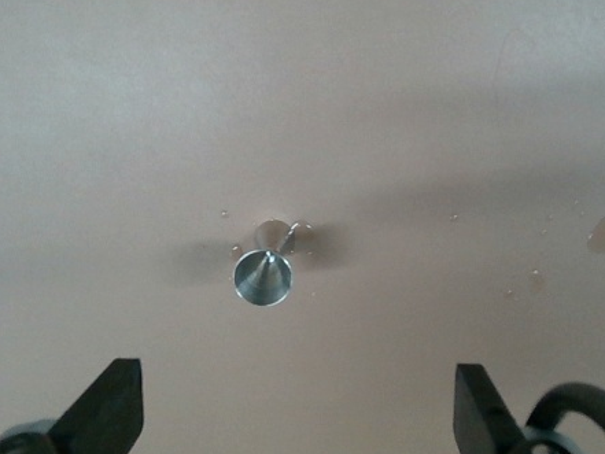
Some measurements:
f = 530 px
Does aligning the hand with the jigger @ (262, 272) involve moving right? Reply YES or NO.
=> NO
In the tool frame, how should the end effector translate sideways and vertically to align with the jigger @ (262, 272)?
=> left by 4.8 cm; down by 3.2 cm
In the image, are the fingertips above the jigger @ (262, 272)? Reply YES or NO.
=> NO
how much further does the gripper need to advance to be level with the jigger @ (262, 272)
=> about 27.7 cm
